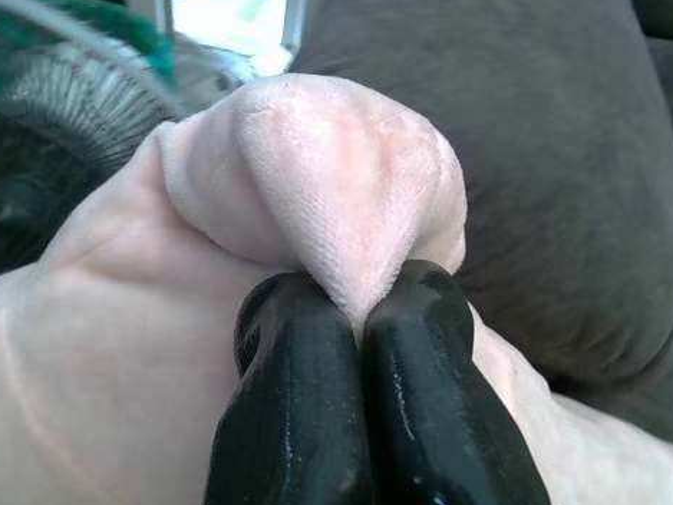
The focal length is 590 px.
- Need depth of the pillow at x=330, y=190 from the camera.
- About 8.6 cm
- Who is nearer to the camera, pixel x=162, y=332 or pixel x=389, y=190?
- Pixel x=389, y=190
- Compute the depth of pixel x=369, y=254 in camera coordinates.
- About 8.3 cm
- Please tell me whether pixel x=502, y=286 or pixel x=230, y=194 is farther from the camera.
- Pixel x=502, y=286
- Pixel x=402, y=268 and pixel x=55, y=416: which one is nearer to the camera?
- Pixel x=402, y=268
